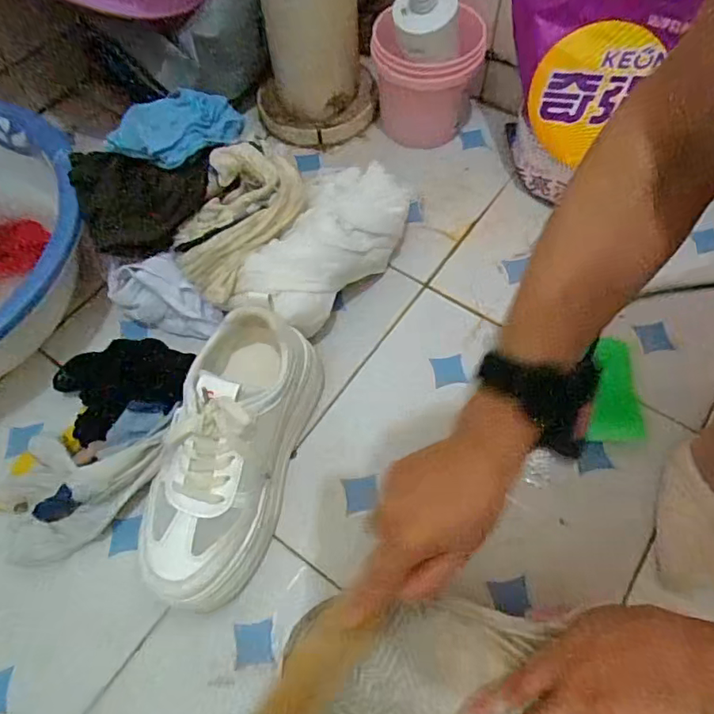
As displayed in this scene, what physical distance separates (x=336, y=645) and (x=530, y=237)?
0.46 m

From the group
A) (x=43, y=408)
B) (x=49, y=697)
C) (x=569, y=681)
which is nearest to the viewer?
(x=569, y=681)

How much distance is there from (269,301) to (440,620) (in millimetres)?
271

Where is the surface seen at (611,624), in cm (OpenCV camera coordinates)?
(15.2, 16.0, 32.1)

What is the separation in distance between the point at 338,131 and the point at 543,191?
26.6cm

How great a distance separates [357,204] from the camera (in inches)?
20.43

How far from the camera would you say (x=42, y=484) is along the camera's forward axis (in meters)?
0.46

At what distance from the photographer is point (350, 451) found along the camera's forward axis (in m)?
0.51

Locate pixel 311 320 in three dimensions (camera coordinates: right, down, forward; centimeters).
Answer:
(-4.2, -3.4, 50.1)

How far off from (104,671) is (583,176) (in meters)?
0.51

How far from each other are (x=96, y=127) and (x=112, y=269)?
1.065ft

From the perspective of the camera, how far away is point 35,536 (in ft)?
1.51

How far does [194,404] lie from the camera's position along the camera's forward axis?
0.41 metres

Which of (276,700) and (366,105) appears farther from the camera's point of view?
(366,105)

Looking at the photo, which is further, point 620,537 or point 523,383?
point 620,537

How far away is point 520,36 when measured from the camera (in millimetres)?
530

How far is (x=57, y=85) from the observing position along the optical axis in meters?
0.67

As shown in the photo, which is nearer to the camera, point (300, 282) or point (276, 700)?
point (276, 700)

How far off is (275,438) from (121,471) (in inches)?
5.56

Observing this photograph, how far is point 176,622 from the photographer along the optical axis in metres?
0.44

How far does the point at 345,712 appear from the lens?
1.160 feet

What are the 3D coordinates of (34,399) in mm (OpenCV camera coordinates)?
(-323, 42, 538)

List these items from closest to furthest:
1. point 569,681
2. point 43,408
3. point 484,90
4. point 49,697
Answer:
1. point 569,681
2. point 49,697
3. point 43,408
4. point 484,90
